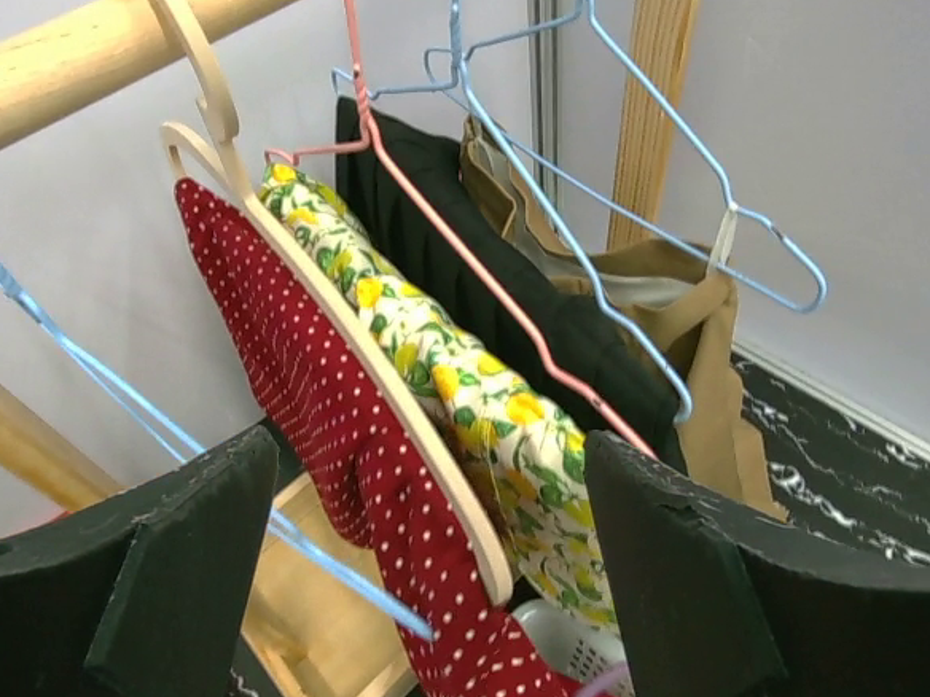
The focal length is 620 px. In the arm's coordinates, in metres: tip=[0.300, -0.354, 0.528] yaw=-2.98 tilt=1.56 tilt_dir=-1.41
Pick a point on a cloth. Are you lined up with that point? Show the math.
Cloth: pixel (480, 672)
Going straight down, the gripper lands at: (484, 648)
Gap right in the picture ≈ -0.002 m
Gap up in the picture ≈ -0.009 m
Picture right, in the arm's axes = (cos(yaw), sin(yaw)) = (cos(-2.98), sin(-2.98)) = (-0.987, -0.161)
Picture up, in the arm's axes = (-sin(yaw), cos(yaw)) = (0.161, -0.987)
Move = gap right * picture right + gap up * picture up = -0.002 * (-0.987, -0.161) + (-0.009) * (0.161, -0.987) = (0.001, 0.009) m
Goal = tip + move = (0.300, -0.354) + (0.001, 0.009) = (0.301, -0.345) m
Distance to move = sqrt(0.001^2 + 0.009^2) = 0.009 m
Lined up (within 0.02 m)? 0.009 < 0.02, so yes
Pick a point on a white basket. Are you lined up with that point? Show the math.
White basket: pixel (575, 651)
Going straight down, the gripper lands at: (484, 648)
Gap right in the picture ≈ 0.060 m
Gap up in the picture ≈ 0.068 m
Picture right, in the arm's axes = (cos(yaw), sin(yaw)) = (cos(-2.98), sin(-2.98)) = (-0.987, -0.161)
Picture up, in the arm's axes = (-sin(yaw), cos(yaw)) = (0.161, -0.987)
Move = gap right * picture right + gap up * picture up = 0.060 * (-0.987, -0.161) + 0.068 * (0.161, -0.987) = (-0.048, -0.077) m
Goal = tip + move = (0.300, -0.354) + (-0.048, -0.077) = (0.252, -0.431) m
Distance to move = sqrt((-0.048)^2 + (-0.077)^2) = 0.091 m
Lined up (within 0.02 m)? 0.091 >= 0.02, so no
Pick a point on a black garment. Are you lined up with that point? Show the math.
Black garment: pixel (583, 341)
Going straight down, the gripper lands at: (484, 648)
Gap right in the picture ≈ 0.067 m
Gap up in the picture ≈ 0.169 m
Picture right, in the arm's axes = (cos(yaw), sin(yaw)) = (cos(-2.98), sin(-2.98)) = (-0.987, -0.161)
Picture up, in the arm's axes = (-sin(yaw), cos(yaw)) = (0.161, -0.987)
Move = gap right * picture right + gap up * picture up = 0.067 * (-0.987, -0.161) + 0.169 * (0.161, -0.987) = (-0.039, -0.178) m
Goal = tip + move = (0.300, -0.354) + (-0.039, -0.178) = (0.261, -0.532) m
Distance to move = sqrt((-0.039)^2 + (-0.178)^2) = 0.182 m
Lined up (within 0.02 m)? 0.182 >= 0.02, so no
